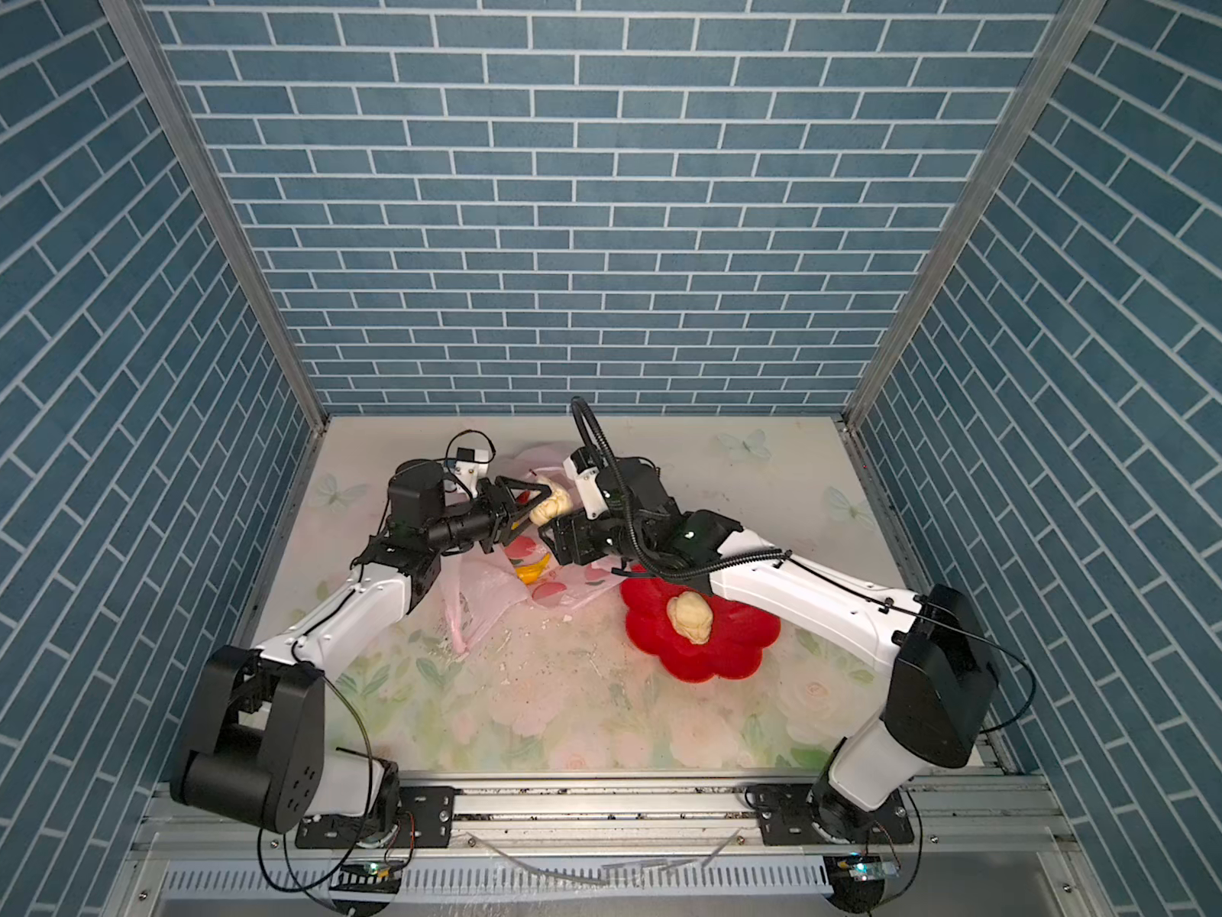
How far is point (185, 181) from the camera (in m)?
0.845
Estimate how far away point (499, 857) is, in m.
0.725
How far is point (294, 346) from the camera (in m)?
1.115
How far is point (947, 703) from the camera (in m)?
0.437
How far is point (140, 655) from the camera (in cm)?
74.2
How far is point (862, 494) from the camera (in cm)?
112.3
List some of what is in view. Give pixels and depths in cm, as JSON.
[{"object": "aluminium base rail", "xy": [453, 848], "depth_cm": 73.1}]
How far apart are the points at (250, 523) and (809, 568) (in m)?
0.932
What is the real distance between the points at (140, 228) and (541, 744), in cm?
89.6
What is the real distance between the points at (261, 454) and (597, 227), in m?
0.737
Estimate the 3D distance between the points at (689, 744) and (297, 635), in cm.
58.8
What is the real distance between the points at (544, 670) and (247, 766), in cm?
50.5
